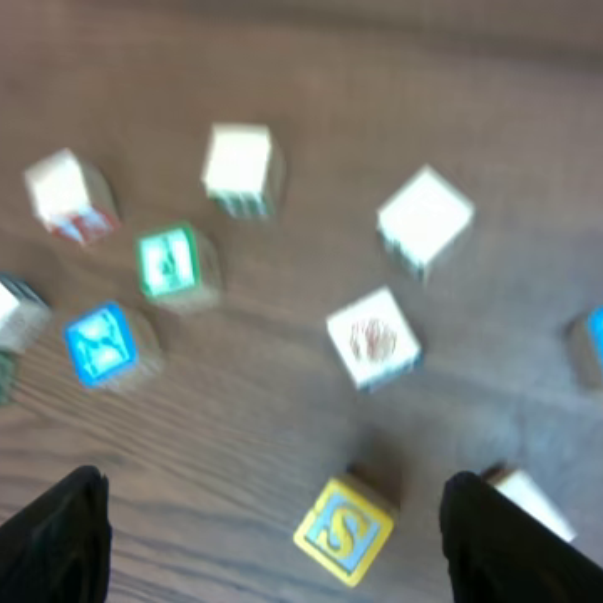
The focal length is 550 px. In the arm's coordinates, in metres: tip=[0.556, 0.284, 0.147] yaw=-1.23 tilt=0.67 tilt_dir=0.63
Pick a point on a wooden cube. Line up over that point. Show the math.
Wooden cube: at (347, 526)
Going straight down, the gripper lands at: (368, 447)
Error right in the image ≈ -0.006 m
Error up in the image ≈ -0.029 m
Image right, in the arm's axes = (cos(yaw), sin(yaw)) = (cos(-1.23), sin(-1.23)) = (0.334, -0.942)
Image up, in the arm's axes = (-sin(yaw), cos(yaw)) = (0.942, 0.334)
Move = error right * image right + error up * image up = -0.006 * (0.334, -0.942) + (-0.029) * (0.942, 0.334) = (-0.029, -0.004) m
New position = tip + move = (0.556, 0.284) + (-0.029, -0.004) = (0.527, 0.280) m
Distance to move = sqrt((-0.029)^2 + (-0.004)^2) = 0.029 m
Lined up already (within 0.02 m)? 0.029 >= 0.02, so no
